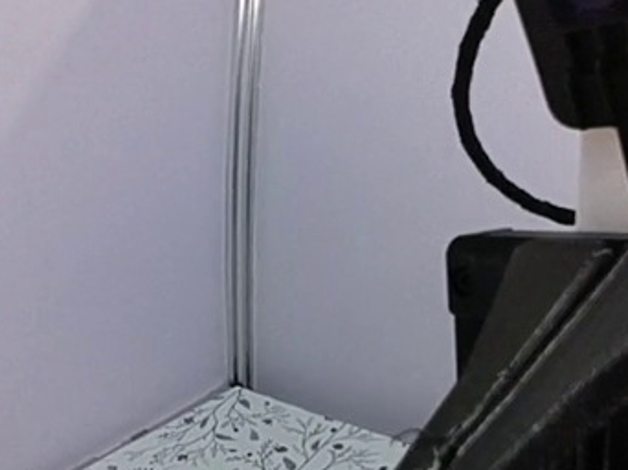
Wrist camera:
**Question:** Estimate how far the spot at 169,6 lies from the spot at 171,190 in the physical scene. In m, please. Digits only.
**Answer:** 0.240

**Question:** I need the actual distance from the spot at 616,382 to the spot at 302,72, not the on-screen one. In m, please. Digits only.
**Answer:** 0.812

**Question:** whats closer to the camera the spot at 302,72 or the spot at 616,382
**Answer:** spot at 616,382

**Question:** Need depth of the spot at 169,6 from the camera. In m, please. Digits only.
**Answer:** 0.759

